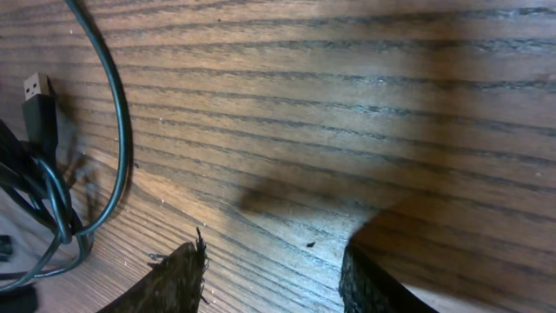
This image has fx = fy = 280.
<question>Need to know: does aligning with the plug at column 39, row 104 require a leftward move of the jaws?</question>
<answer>yes</answer>
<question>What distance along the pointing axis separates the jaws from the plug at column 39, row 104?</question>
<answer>approximately 59 mm</answer>
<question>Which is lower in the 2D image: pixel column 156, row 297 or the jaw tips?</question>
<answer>pixel column 156, row 297</answer>
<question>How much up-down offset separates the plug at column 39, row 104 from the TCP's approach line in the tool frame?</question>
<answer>37 mm up</answer>
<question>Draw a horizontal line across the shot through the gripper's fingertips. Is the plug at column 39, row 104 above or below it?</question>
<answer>above</answer>
